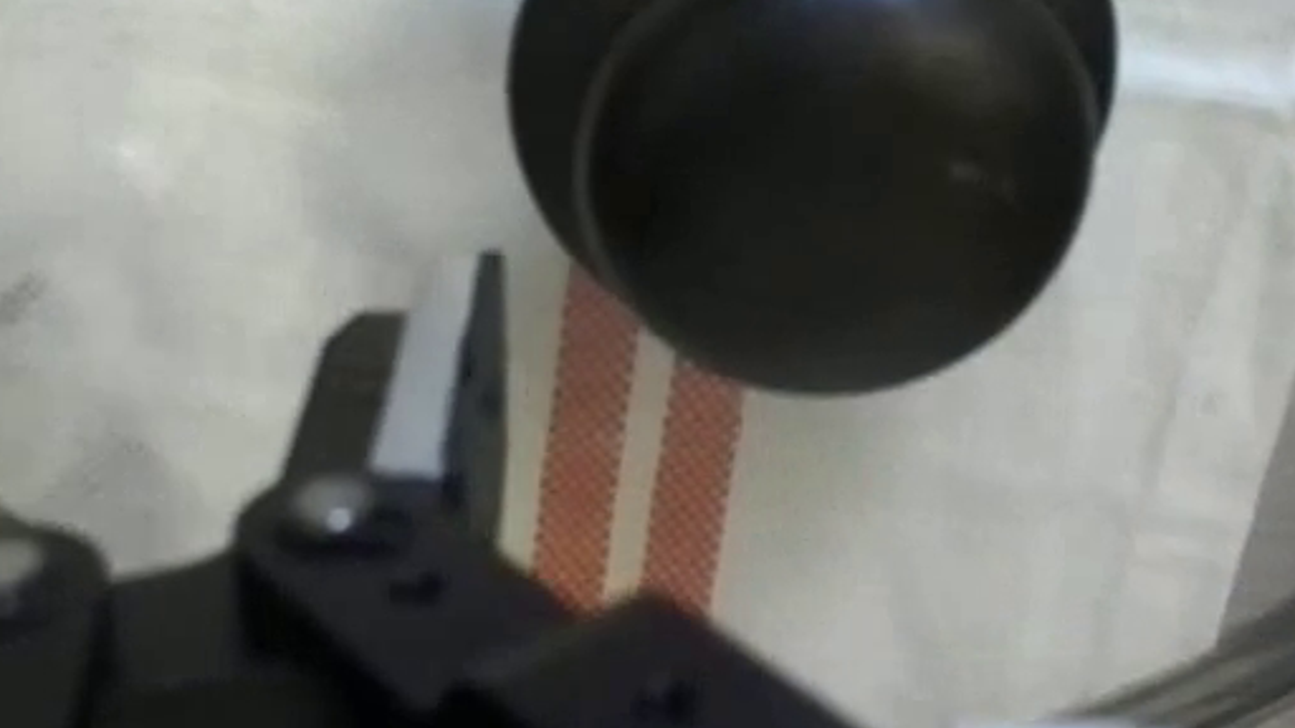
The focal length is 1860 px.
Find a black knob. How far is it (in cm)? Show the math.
Position in the image: (813, 21)
Opposite edges: (519, 14), (1090, 157)
Span in the image = sqrt((1090 - 519)**2 + (157 - 14)**2) = 589 px
Real span ~ 5.5 cm
Depth = focal length * real span / span in the image = 1860 * 5.5 / 589 = 17.4 cm
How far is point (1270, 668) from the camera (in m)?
0.250
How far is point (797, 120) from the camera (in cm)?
16.0
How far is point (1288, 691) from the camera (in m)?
0.250
